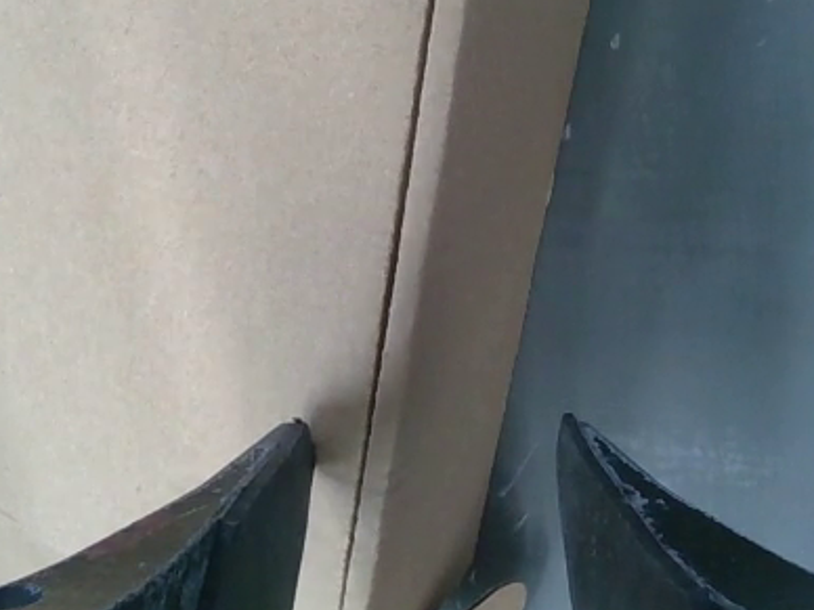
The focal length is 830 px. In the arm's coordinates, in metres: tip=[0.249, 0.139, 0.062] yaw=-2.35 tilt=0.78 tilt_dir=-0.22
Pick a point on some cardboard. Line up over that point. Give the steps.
Cardboard: at (173, 110)
Spot straight below the gripper: (443, 431)
Gap right in the image: about -0.051 m
Gap up in the image: about 0.058 m
Image right, in the arm's axes = (cos(yaw), sin(yaw)) = (cos(-2.35), sin(-2.35)) = (-0.703, -0.711)
Image up, in the arm's axes = (-sin(yaw), cos(yaw)) = (0.711, -0.703)
Move = gap right * image right + gap up * image up = -0.051 * (-0.703, -0.711) + 0.058 * (0.711, -0.703) = (0.077, -0.005) m
Target = tip + move = (0.249, 0.139) + (0.077, -0.005) = (0.326, 0.134) m
Distance to move = sqrt(0.077^2 + (-0.005)^2) = 0.077 m
Lined up already (within 0.02 m)? 0.077 >= 0.02, so no
